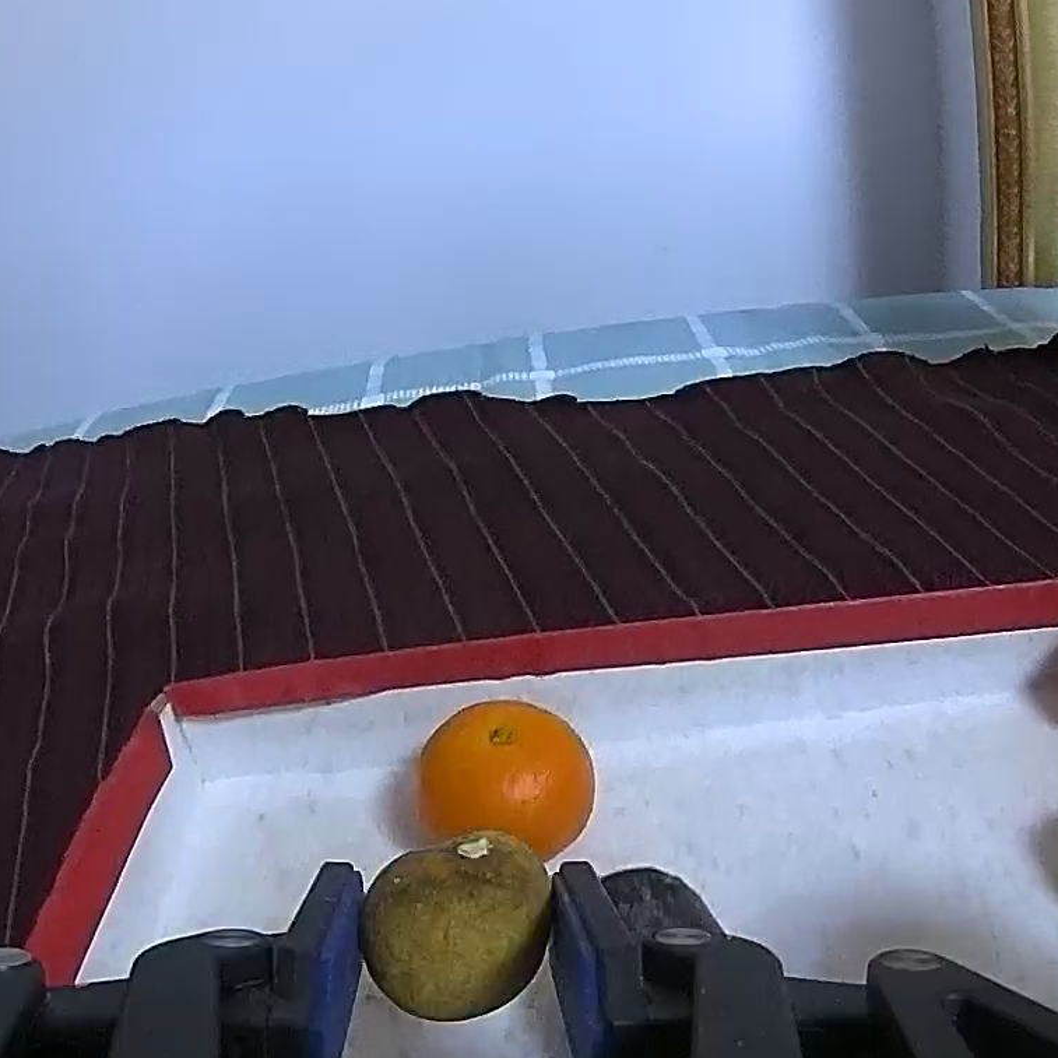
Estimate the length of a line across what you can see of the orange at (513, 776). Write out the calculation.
True size ≈ 4.1 cm
Edges: (418, 758), (592, 791)
Apparent size = √((592 − 418)² + (791 − 758)²) = 177 px
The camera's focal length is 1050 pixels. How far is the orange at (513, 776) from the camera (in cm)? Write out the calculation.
Depth = focal length × true size / apparent size = 1050 × 4.1 / 177 = 24.3 cm
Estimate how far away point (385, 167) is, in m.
0.733
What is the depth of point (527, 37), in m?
0.662
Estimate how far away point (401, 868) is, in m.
0.143
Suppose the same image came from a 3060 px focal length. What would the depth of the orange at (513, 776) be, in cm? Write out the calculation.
Depth = focal length × true size / apparent size = 3060 × 4.1 / 177 = 70.9 cm
